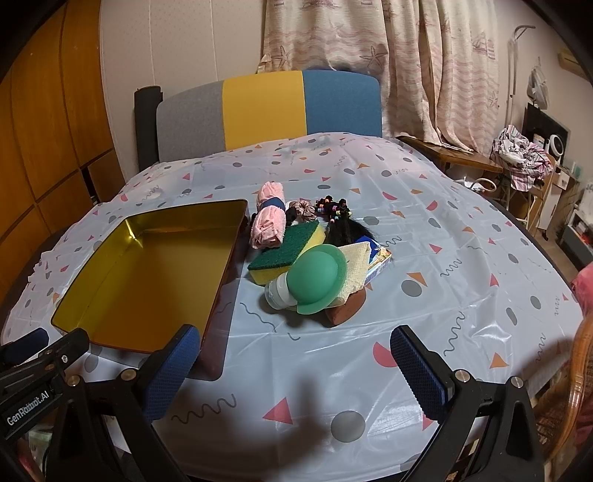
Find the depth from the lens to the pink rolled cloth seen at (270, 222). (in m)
0.280
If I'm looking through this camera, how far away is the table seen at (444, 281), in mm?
286
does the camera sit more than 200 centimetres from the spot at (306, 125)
no
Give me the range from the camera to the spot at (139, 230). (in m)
0.396
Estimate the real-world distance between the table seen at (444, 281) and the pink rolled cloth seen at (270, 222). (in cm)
26.6
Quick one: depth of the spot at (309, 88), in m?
0.832
